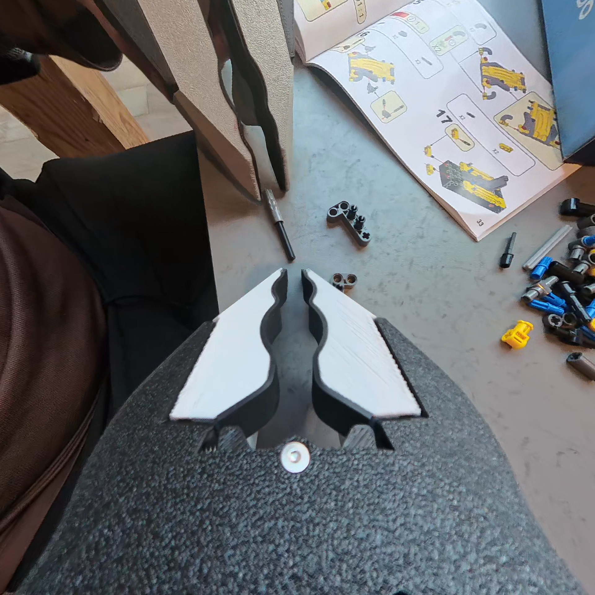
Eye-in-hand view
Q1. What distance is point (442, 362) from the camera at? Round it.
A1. 14 centimeters

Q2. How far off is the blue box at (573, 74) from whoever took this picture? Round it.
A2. 16 centimeters

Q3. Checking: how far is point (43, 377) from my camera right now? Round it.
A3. 19 centimeters

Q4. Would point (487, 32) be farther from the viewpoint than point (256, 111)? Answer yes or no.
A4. yes

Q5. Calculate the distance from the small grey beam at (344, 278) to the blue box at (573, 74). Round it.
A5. 20 centimeters

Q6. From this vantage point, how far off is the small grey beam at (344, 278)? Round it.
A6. 15 centimeters

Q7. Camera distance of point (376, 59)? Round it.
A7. 18 centimeters

